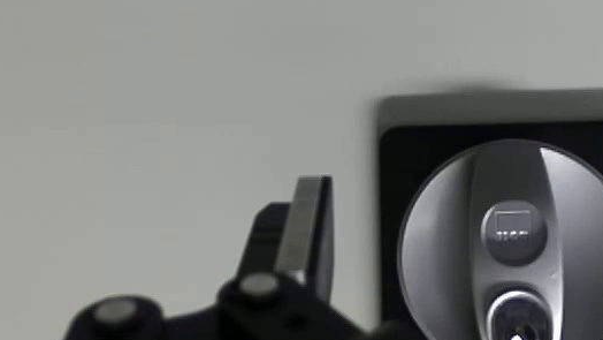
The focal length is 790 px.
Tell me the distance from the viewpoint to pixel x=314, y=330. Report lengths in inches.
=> 4.2 in
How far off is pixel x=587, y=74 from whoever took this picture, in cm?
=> 24.2 cm
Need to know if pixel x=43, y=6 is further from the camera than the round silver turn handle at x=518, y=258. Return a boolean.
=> true
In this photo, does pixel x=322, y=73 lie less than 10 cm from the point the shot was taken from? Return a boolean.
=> false
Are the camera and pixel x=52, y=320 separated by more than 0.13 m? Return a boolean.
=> true
